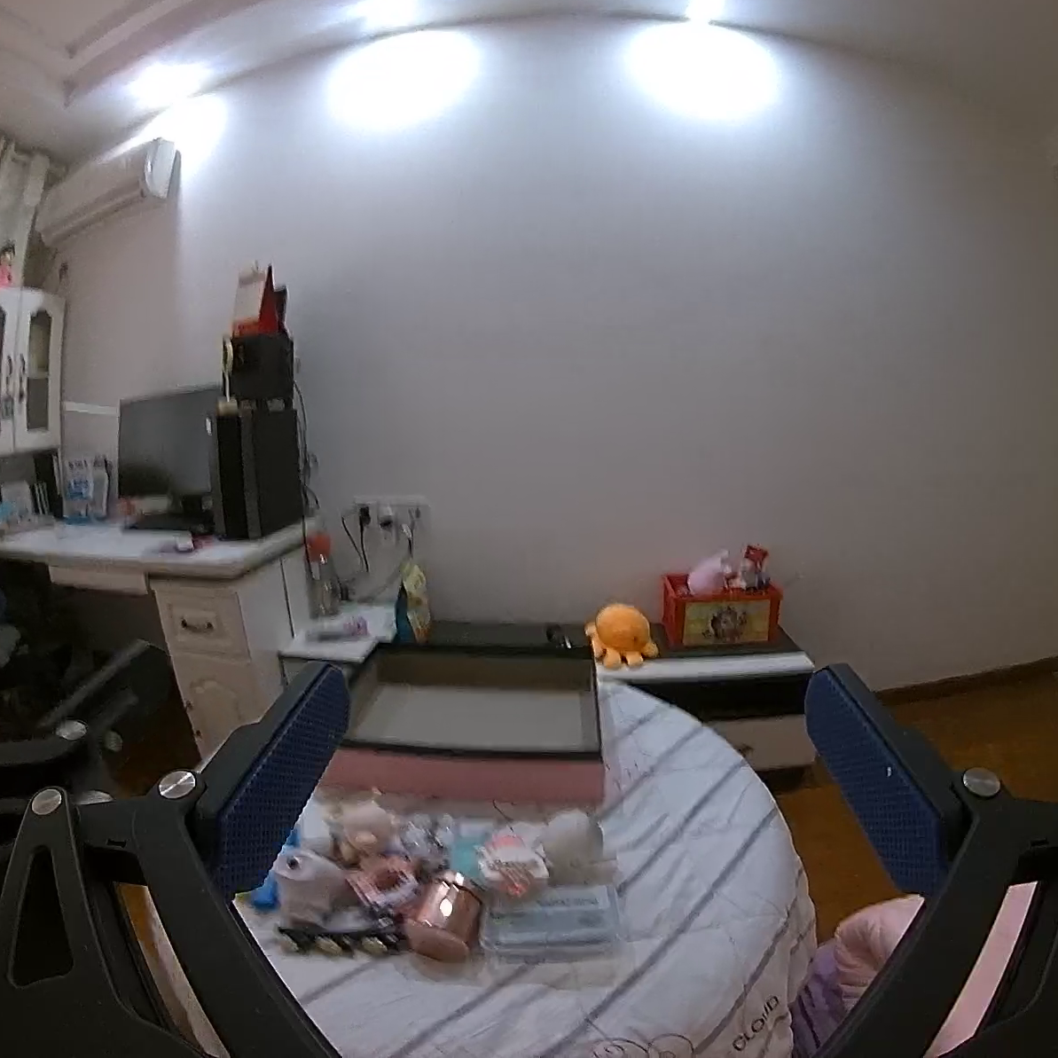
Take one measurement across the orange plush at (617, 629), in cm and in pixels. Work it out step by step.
True size: about 17.7 cm
Edge pixels: (609, 605), (631, 667)
Size in pixels = sqrt((631 - 609)^2 + (667 - 605)^2) = 66 px
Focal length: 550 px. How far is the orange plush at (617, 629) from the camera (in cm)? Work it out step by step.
Distance = focal length * true size / size in pixels = 550 * 17.7 / 66 = 147.5 cm
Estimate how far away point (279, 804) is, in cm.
7.4
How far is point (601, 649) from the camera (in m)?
1.445
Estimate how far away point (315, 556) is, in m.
1.545
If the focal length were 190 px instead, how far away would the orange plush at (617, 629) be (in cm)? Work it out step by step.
Distance = focal length * true size / size in pixels = 190 * 17.7 / 66 = 51.0 cm
